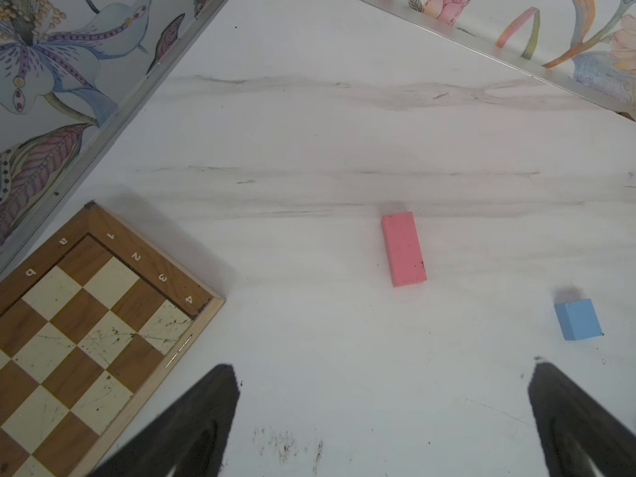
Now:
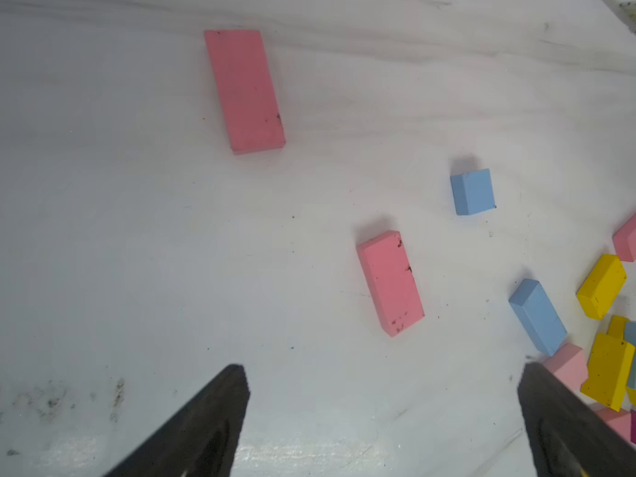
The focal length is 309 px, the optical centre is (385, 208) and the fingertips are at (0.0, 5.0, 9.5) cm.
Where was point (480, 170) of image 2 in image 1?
[582, 300]
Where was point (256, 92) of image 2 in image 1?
[410, 248]
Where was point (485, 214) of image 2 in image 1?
[594, 340]
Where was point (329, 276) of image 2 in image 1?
[459, 384]
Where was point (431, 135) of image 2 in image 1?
[534, 271]
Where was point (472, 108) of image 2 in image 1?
[567, 247]
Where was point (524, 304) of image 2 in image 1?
out of view
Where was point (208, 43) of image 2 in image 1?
[382, 222]
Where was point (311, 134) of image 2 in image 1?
[443, 273]
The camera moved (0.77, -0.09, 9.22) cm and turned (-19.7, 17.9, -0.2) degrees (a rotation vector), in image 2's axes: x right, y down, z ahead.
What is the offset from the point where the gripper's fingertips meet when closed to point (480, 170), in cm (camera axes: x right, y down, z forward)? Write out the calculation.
In image 1: (582, 300)
Lens distortion: small
Corrected for the turn = (582, 300) rotated by (19.7, -17.9, 0.2) degrees = (461, 186)
Disparity in x = 461 - 480 = -19 px
Pixels from centre = 461 - 385 = 76 px
Depth = (focal length · move right - pixels from centre · move ahead) / disparity = (309 · 0.77 - 76 · 9.22) / (-19) = (237.93 - 700.72) / (-19) = -462.79 / (-19) = 24.4 cm
Right of the camera ≈ 7.5 cm
Down from the camera ≈ -2.8 cm
From the fingertips = (right, down, depth) - fingertips = (7.5, -2.8, 24.4) - (0.0, 5.0, 9.5) = (7.5, -7.8, 14.9) cm
If I closed now, would that point be between the fingertips? no
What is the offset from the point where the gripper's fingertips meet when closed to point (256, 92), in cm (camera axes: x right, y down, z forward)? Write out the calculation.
In image 1: (410, 248)
Lens distortion: small
Corrected for the turn = (410, 248) rotated by (19.7, -17.9, 0.2) degrees = (311, 139)
Disparity in x = 311 - 256 = 55 px
Pixels from centre = 311 - 385 = -74 px
Depth = (focal length · move right - pixels from centre · move ahead) / disparity = (309 · 0.77 - (-74) · 9.22) / 55 = (237.93 - (-682.28)) / 55 = 920.21 / 55 = 16.7 cm
Right of the camera ≈ -7.0 cm
Down from the camera ≈ -5.9 cm
From the fingertips = (right, down, depth) - fingertips = (-7.0, -5.9, 16.7) - (0.0, 5.0, 9.5) = (-7.0, -10.9, 7.2) cm
If I closed now, would that point be between the fingertips? no
